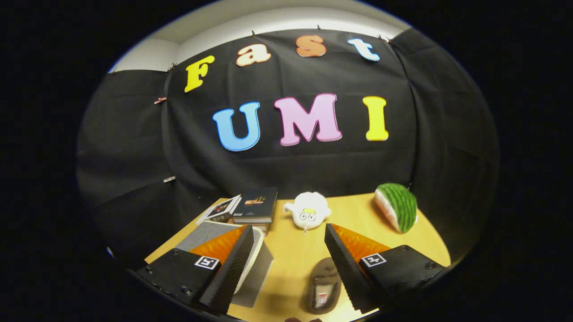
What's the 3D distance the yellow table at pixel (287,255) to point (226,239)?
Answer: 39.7 cm.
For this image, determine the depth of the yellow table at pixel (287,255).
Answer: 40.3 cm.
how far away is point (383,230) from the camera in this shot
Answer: 41.8 cm.
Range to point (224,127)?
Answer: 81.6 cm.
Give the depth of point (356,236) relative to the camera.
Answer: 10.8 cm.
